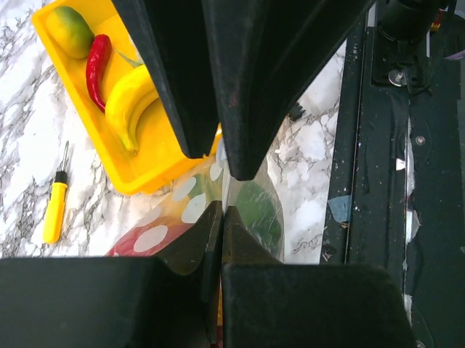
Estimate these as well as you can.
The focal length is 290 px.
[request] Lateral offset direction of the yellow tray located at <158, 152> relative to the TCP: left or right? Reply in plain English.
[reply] Compared with the jaws, the yellow tray located at <158, 152> is off to the left.
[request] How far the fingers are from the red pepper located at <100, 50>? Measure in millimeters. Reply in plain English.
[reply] Measured from the fingertips, the red pepper located at <100, 50> is 428 mm away.
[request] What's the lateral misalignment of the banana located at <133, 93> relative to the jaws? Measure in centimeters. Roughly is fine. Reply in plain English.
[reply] The lateral offset of the banana located at <133, 93> from the gripper fingertips is 13 cm left.
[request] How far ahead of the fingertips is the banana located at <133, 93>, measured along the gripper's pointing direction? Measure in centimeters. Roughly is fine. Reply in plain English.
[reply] The gripper's remaining advance to be level with the banana located at <133, 93> is 24 cm.
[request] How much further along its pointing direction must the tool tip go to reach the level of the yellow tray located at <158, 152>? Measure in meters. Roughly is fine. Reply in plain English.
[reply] Along the gripper's pointing direction, the yellow tray located at <158, 152> lies ahead of the fingertips by 0.20 m.
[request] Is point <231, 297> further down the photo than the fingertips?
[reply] Yes.
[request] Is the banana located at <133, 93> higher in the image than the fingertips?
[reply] Yes.
